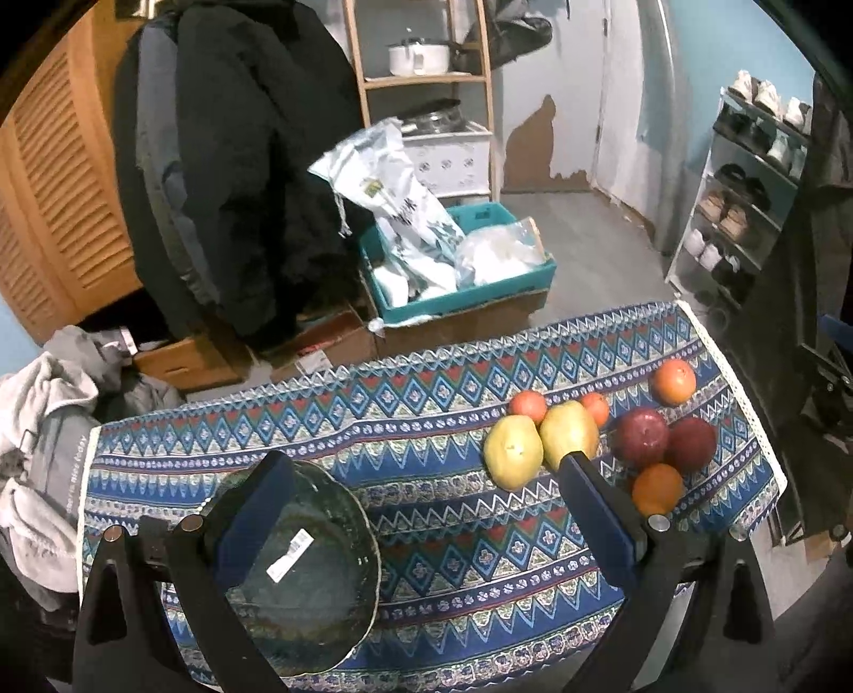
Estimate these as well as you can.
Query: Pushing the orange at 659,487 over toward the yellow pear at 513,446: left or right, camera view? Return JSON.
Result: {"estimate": "left"}
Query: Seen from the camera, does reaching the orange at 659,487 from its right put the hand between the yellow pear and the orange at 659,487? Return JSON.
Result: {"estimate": "no"}
